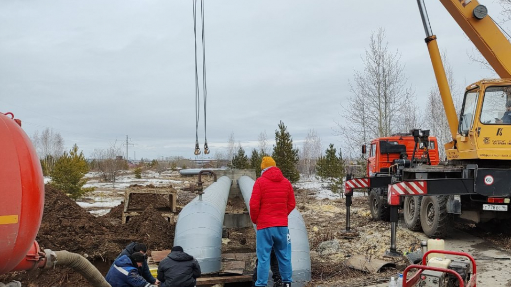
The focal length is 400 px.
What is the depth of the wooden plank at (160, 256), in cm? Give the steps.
Endpoints: (150, 253), (170, 252)
Physical size ≈ 37.9 cm
Size in pixels = √((170 - 150)² + (253 - 252)²) = 20 px
Depth = focal length × physical size / size in pixels = 400 × 37.9 / 20 = 758.0 cm
